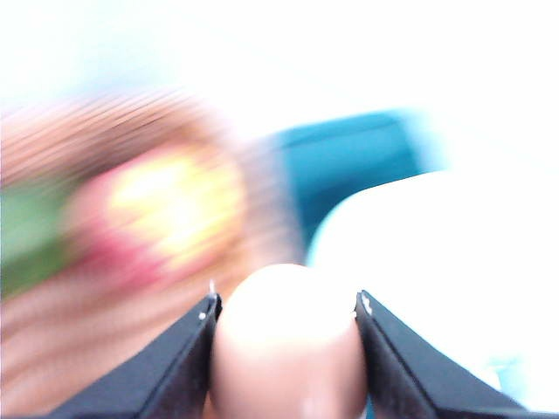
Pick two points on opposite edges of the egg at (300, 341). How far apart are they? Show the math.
Physical span ≈ 3.9 cm
Opposite edges: (214, 341), (361, 341)
Apparent span = 361 − 214 = 147 px
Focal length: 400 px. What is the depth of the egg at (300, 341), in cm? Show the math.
Depth = focal length × physical span / apparent span = 400 × 3.9 / 147 = 10.6 cm
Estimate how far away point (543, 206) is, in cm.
38.9
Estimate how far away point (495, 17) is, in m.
0.445
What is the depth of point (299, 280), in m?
0.109
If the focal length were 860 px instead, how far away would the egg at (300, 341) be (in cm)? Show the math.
Depth = focal length × physical span / apparent span = 860 × 3.9 / 147 = 22.8 cm
